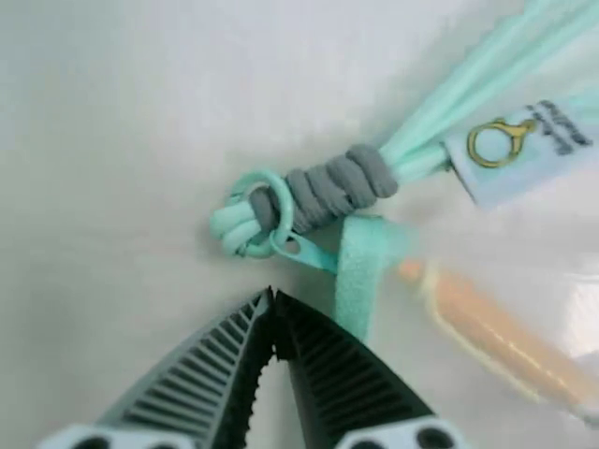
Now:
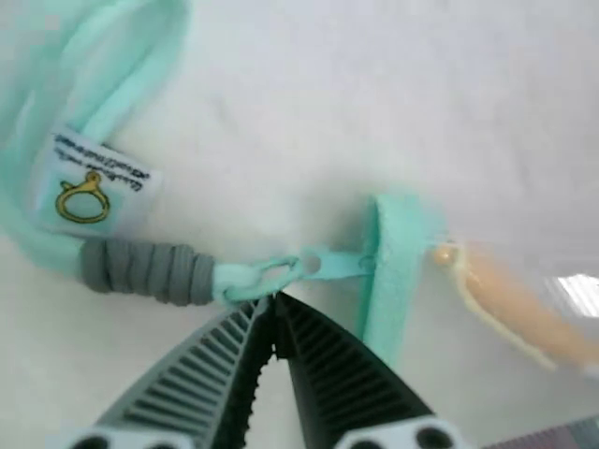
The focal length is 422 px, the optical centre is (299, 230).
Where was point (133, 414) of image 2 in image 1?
on the gripper
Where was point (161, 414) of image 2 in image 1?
on the gripper
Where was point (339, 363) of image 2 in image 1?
on the gripper
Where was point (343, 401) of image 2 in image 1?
on the gripper
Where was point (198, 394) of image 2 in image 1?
on the gripper
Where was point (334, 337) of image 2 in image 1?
on the gripper
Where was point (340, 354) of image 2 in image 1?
on the gripper
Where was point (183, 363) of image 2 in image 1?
on the gripper
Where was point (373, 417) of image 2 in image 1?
on the gripper
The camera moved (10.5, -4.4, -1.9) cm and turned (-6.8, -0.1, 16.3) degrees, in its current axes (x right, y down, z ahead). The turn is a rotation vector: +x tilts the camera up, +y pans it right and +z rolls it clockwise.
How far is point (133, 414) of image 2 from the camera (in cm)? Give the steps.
In image 1: it moves with the camera, so can't triangulate
Estimated depth ≈ 10.0 cm
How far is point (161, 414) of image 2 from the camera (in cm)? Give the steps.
In image 1: it moves with the camera, so can't triangulate
Estimated depth ≈ 10.1 cm
